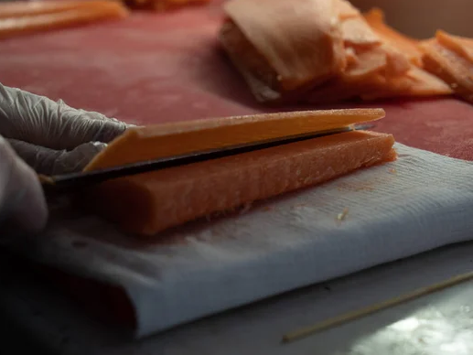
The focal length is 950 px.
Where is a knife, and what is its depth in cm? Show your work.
Location: (170, 162)
Opposite edges: (41, 184), (370, 126)
Size in the image = √((370 − 41)² + (184 − 126)²) = 334 px
Actual size ≈ 19.9 cm
Depth = focal length × actual size ÷ size in the image = 950 × 19.9 ÷ 334 = 56.6 cm
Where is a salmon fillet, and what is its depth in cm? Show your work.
Location: (236, 180)
Opposite edges: (99, 210), (392, 142)
Size in the image = √((392 − 99)² + (210 − 142)²) = 301 px
Actual size ≈ 18.4 cm
Depth = focal length × actual size ÷ size in the image = 950 × 18.4 ÷ 301 = 58.1 cm
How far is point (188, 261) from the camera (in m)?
0.533
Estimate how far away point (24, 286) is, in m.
0.554
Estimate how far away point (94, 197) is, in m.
0.574
